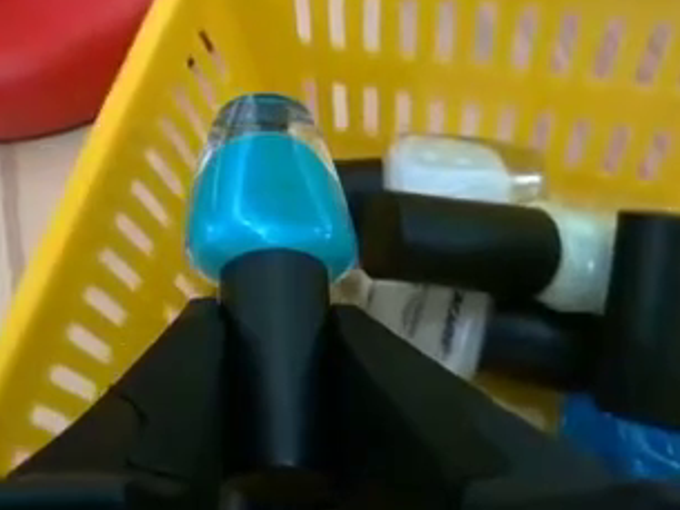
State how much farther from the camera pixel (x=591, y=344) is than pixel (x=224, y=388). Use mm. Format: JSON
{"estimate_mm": 49}

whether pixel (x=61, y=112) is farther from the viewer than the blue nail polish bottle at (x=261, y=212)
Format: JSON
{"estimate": true}

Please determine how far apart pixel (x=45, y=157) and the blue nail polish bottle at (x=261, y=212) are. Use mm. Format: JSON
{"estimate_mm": 106}

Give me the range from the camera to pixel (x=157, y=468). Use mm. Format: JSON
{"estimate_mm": 60}

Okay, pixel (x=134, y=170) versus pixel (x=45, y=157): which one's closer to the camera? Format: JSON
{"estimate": "pixel (x=134, y=170)"}

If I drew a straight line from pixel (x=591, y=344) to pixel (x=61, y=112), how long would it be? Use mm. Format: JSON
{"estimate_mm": 134}

